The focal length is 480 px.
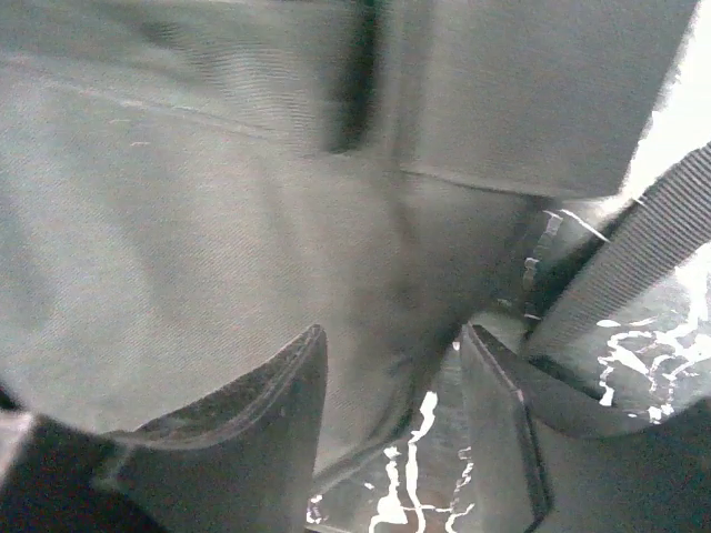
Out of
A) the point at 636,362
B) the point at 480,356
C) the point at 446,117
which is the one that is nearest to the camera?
the point at 480,356

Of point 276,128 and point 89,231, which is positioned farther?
point 89,231

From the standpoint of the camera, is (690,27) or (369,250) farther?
(369,250)

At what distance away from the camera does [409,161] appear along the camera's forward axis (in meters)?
0.147

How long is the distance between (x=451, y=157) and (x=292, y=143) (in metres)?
0.053

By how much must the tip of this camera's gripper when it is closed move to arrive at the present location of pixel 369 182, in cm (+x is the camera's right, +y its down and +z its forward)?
(-0.8, -4.8, 0.9)

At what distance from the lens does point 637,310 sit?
151 millimetres

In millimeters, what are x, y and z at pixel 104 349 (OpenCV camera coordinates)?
(-113, 38, 229)

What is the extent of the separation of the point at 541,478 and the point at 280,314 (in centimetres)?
14.4

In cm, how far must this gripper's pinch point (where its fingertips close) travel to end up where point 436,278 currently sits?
2.7

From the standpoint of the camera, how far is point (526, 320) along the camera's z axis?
16.5 centimetres

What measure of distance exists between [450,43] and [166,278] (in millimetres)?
143

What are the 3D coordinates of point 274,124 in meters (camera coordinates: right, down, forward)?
(-0.026, -0.046, 0.159)

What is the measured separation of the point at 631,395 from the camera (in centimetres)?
16.4

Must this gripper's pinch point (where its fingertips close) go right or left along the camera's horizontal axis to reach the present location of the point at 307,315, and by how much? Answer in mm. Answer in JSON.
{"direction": "left", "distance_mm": 31}

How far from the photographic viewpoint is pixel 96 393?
0.795ft

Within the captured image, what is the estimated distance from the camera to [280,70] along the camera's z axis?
0.478 ft

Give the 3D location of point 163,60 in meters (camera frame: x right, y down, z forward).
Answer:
(-0.062, -0.067, 0.163)

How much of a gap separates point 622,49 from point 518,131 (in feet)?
0.102

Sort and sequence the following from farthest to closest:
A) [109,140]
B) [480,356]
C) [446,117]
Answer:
[109,140] > [446,117] > [480,356]

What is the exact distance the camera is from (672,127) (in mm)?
125

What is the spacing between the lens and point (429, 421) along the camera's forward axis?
8.12 inches

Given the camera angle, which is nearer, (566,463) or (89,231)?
(566,463)

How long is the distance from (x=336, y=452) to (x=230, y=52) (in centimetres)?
16.4

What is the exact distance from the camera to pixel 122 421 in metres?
0.244

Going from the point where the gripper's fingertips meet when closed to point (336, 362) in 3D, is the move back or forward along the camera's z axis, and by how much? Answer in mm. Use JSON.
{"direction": "forward", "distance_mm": 48}

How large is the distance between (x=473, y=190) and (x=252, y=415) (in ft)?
0.317
